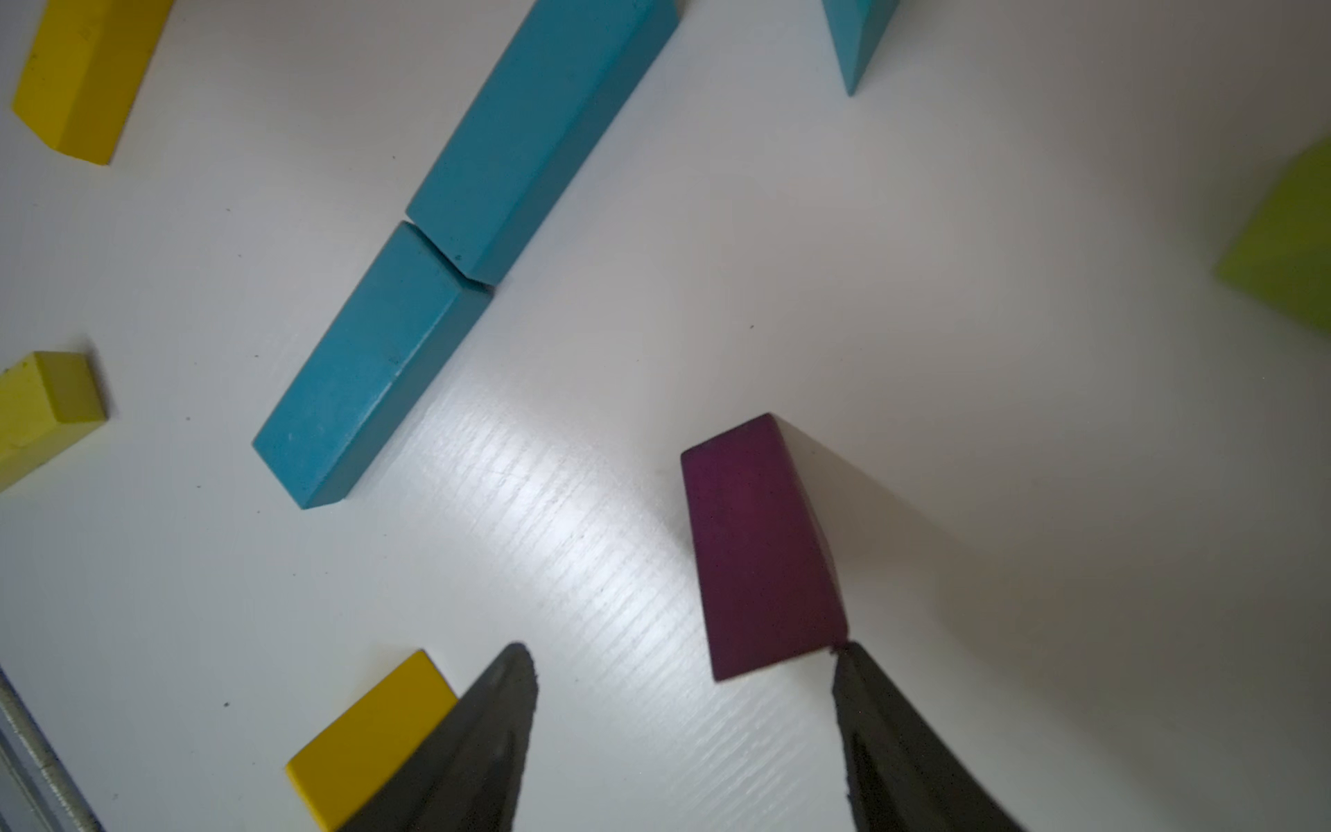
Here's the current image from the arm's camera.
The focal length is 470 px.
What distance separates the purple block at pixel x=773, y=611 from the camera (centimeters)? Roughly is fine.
Around 9 centimeters.
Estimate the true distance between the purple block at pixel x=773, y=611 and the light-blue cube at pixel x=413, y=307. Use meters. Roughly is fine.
Straight line: 0.13 meters.
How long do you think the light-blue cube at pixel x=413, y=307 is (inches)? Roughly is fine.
3 inches end to end.
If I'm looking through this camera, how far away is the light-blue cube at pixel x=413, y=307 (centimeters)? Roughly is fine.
Looks like 14 centimeters.
